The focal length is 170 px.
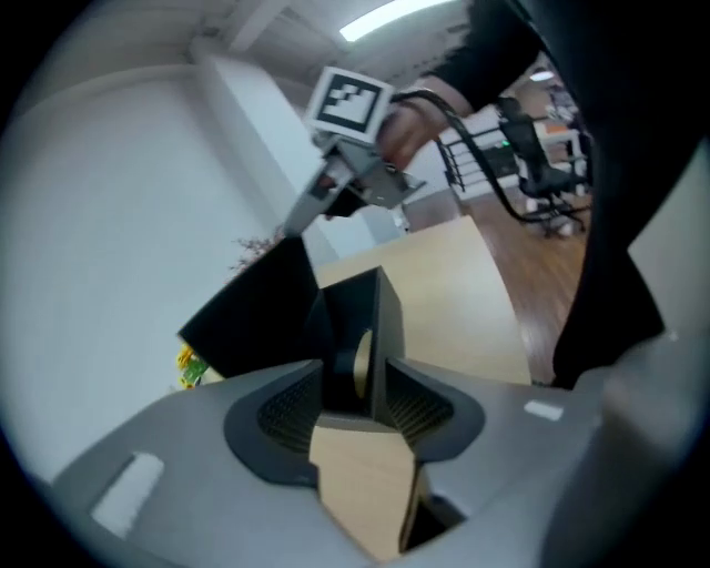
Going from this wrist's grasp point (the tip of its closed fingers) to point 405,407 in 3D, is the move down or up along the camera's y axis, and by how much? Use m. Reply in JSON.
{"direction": "down", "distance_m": 0.027}

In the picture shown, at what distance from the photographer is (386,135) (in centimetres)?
14.1

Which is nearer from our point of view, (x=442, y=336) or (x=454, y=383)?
(x=454, y=383)

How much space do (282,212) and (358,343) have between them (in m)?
1.049

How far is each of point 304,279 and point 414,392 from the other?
0.617 ft

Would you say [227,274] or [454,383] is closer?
[454,383]

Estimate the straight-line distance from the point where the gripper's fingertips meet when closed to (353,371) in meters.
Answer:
0.148

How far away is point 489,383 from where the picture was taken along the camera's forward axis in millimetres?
63

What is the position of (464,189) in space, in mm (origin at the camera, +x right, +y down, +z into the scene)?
(1789, -1541, 2265)

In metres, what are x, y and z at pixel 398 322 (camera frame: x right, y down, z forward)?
(0.063, 0.058, 0.235)

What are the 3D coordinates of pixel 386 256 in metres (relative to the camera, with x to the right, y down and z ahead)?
(0.089, -0.074, 0.473)

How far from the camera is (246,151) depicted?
79.0cm

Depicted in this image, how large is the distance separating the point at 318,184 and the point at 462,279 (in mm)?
266

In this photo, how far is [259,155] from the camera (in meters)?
0.798

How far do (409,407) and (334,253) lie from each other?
1.060 m

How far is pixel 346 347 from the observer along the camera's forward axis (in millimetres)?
280

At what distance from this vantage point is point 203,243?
0.660 meters

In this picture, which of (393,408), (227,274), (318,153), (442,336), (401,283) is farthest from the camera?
(318,153)

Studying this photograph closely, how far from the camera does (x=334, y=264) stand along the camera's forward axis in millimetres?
655

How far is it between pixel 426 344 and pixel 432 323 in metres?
0.036

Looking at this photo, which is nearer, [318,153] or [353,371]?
[353,371]

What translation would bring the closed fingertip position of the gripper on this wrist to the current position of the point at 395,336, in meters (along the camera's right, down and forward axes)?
(0.042, 0.015, 0.091)

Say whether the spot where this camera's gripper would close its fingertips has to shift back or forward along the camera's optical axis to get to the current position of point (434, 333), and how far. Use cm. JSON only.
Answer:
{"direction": "forward", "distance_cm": 10.9}

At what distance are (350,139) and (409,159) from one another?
0.079m

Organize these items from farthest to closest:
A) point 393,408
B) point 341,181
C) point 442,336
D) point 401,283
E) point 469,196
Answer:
point 469,196 → point 401,283 → point 442,336 → point 341,181 → point 393,408

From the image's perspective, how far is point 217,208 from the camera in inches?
28.69

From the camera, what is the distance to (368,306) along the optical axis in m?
0.298
